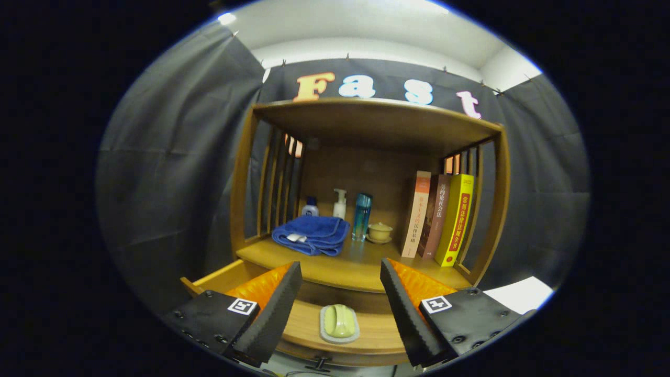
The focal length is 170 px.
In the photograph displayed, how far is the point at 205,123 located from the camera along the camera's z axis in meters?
0.675

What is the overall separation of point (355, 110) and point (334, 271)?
416 millimetres

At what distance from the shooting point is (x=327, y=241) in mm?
427

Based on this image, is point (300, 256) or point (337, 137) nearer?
point (300, 256)

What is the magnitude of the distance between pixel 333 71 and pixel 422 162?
46.75 inches

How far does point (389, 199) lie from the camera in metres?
0.635

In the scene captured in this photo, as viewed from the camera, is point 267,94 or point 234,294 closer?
point 234,294

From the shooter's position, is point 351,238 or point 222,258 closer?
point 351,238

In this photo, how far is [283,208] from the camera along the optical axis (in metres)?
0.586

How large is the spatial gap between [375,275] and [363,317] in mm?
126

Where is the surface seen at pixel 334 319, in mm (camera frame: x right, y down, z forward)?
(-9, 284, 253)

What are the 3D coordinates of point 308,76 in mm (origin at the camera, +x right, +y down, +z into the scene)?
(-258, -1153, 1089)

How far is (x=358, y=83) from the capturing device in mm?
1013

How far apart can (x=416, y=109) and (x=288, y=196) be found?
508 millimetres

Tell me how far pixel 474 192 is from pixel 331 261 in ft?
1.393

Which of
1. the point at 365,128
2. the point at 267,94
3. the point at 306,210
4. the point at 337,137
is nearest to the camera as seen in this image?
the point at 365,128

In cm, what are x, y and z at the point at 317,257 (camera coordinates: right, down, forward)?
(-5.5, 18.2, 40.6)

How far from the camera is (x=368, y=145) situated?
60.8cm

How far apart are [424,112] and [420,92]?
100.5 cm

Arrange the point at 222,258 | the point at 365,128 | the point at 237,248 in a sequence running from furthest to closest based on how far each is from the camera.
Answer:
1. the point at 222,258
2. the point at 365,128
3. the point at 237,248

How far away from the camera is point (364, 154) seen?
2.145ft

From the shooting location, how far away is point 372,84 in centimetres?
99.7

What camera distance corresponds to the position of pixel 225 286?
10.71 inches
